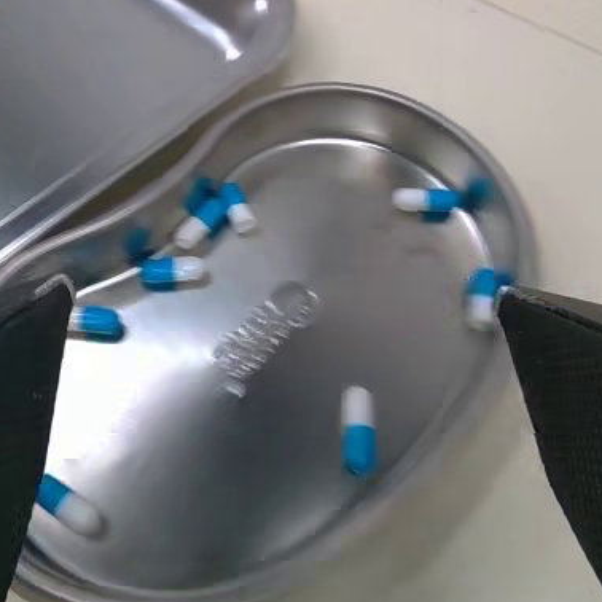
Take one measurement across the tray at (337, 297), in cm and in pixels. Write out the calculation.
Real span ≈ 16.2 cm
Edge pixels: (65, 480), (510, 183)
Apparent span = √((510 - 65)² + (480 - 183)²) = 535 px
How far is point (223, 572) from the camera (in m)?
0.152
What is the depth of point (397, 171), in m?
0.220
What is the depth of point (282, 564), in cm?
15.0
